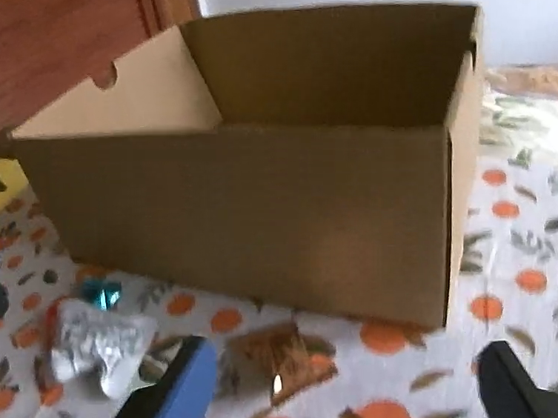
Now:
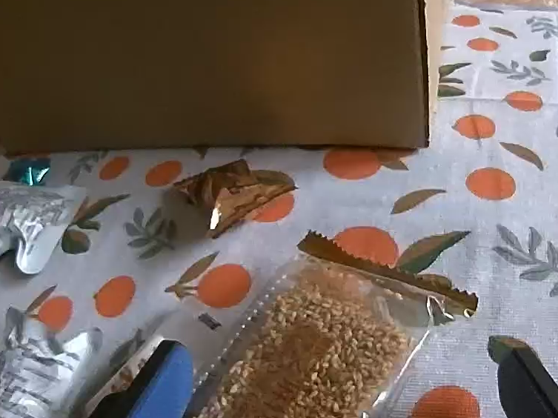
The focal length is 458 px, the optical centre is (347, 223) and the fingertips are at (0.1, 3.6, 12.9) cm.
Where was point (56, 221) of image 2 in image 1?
[133, 351]
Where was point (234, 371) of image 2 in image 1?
out of view
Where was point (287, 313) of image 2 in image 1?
out of view
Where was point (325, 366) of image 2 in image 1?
out of view
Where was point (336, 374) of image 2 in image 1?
out of view
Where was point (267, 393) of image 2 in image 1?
out of view
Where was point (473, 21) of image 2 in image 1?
[500, 177]
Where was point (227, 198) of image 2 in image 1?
[287, 376]
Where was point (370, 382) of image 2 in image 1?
out of view
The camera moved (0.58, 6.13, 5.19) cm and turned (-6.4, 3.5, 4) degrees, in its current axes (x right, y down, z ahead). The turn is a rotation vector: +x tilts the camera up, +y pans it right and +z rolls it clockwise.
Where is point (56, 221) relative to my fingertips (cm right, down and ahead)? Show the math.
Match in image 1: (133, 351)
Lens distortion: too large to triangulate
Estimated depth: about 19.6 cm
Right of the camera: about -14.5 cm
Down from the camera: about -0.1 cm
From the fingertips = (right, down, depth) - fingertips = (-14.5, -0.1, 19.6) - (0.1, 3.6, 12.9) = (-14.6, -3.7, 6.7) cm
Would the fingertips close on that exact spot? no
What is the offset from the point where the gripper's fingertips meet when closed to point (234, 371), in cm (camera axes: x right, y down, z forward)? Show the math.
Match in image 1: out of view, so can't triangulate
Estimated depth: about 11.7 cm
Right of the camera: about -3.1 cm
Down from the camera: about 4.0 cm
From the fingertips = (right, down, depth) - fingertips = (-3.1, 4.0, 11.7) - (0.1, 3.6, 12.9) = (-3.2, 0.4, -1.2) cm
Would the fingertips close on that exact spot? maybe
